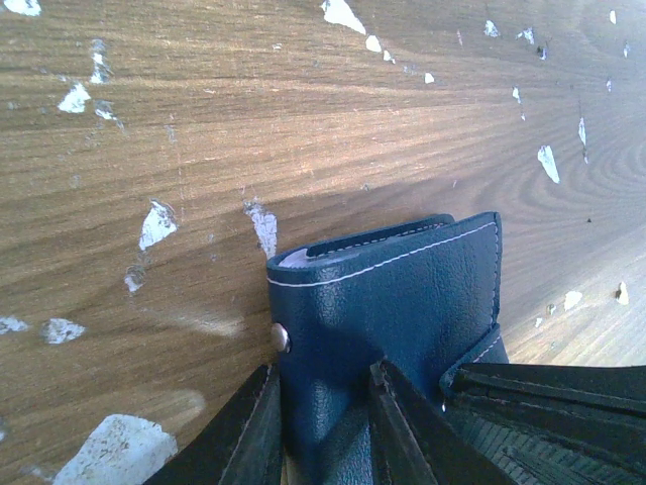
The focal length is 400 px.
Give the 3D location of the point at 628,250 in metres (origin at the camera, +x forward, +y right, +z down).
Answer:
(0.230, 0.180, 0.002)

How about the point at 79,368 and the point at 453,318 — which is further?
the point at 453,318

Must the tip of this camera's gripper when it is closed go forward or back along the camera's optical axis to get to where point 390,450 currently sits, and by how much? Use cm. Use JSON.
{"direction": "back", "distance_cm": 2.5}

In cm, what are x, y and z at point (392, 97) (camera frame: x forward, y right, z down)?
(11.3, 2.0, -4.3)

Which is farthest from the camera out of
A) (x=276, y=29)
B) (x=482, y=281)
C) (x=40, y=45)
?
(x=482, y=281)

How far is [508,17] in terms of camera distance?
5.58 inches

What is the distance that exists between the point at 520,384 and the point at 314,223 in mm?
61

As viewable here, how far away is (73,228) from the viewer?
2.80 inches

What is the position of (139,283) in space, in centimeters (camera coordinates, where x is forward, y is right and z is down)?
(7.9, -3.6, 0.7)

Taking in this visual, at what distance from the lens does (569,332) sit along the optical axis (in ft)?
0.64

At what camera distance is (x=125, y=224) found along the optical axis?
0.08 metres

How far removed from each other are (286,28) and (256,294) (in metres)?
0.06

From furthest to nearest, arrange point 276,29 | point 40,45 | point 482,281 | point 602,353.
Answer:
point 602,353, point 482,281, point 276,29, point 40,45

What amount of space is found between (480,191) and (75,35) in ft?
0.41

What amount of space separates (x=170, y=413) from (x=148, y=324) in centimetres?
2.0

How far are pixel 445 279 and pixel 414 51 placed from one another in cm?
6.8

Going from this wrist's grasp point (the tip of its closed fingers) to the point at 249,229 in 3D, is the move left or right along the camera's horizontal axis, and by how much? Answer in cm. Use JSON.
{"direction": "left", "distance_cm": 1.7}

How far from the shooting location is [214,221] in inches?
3.39

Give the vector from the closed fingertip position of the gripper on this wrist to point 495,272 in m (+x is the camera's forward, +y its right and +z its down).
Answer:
(0.025, 0.052, -0.026)

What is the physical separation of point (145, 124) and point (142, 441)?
0.06 metres

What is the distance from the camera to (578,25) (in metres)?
0.17

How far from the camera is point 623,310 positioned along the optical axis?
0.23 metres

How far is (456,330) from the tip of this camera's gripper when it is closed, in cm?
4.1

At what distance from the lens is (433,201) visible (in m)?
0.13

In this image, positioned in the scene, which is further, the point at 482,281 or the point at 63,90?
the point at 482,281

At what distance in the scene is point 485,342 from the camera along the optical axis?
12.0 cm

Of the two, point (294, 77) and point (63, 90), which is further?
point (294, 77)
